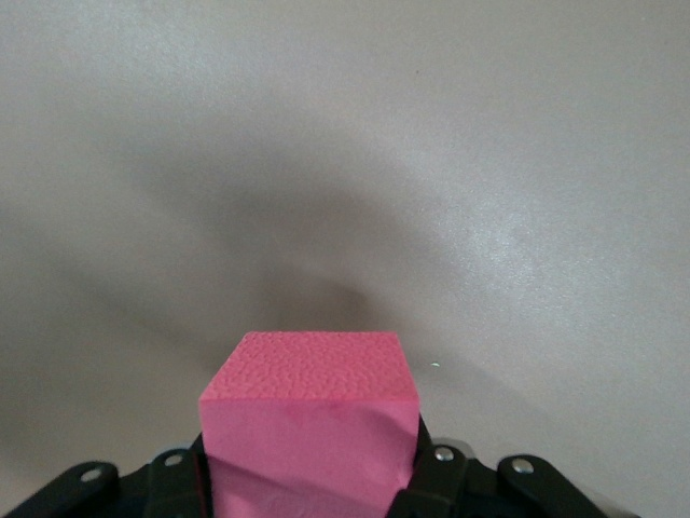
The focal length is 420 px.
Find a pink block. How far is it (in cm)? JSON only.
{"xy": [309, 414], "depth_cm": 11.2}
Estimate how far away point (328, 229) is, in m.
0.22
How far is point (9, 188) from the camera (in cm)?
23.6
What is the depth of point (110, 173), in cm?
22.8
